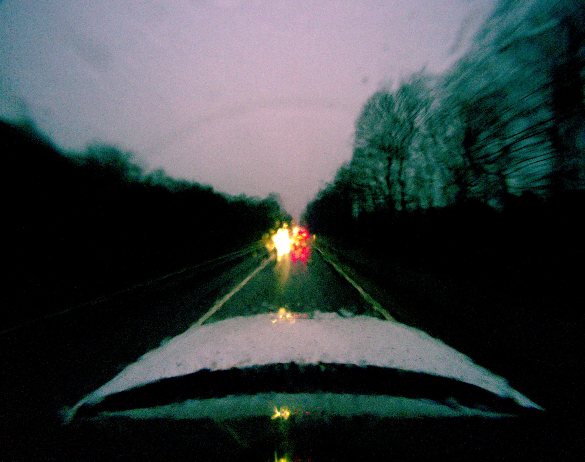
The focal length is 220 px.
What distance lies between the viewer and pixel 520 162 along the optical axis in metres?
10.1

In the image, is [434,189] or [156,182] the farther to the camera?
[156,182]

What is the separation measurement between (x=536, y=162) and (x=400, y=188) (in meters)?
13.0

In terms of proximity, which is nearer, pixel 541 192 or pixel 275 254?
pixel 541 192

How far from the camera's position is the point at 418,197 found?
21.7m

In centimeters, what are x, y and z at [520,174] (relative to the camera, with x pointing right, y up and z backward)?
(1106, 268, -1080)

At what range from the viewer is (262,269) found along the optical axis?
29.2ft

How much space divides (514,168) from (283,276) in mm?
12132

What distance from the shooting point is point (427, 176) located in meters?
18.9

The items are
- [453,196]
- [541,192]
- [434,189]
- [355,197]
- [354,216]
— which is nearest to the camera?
[541,192]

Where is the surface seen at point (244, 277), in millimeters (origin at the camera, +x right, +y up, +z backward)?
(-1692, -1539, -7154)

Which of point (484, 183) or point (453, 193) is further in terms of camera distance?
point (453, 193)

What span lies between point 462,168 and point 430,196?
6171 millimetres

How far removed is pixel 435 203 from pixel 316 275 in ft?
56.4

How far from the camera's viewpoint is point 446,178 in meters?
12.9

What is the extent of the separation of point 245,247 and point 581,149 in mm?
26000

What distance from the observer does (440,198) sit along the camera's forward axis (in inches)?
574

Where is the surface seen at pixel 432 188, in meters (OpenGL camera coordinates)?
(12.13, 3.59, -19.46)

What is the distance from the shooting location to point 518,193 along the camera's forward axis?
1021 centimetres

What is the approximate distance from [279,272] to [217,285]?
2.21 meters

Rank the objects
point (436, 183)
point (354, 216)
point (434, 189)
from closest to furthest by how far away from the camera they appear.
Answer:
point (436, 183)
point (434, 189)
point (354, 216)

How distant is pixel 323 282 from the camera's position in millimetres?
6341

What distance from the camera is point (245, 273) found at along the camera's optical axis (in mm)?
7454
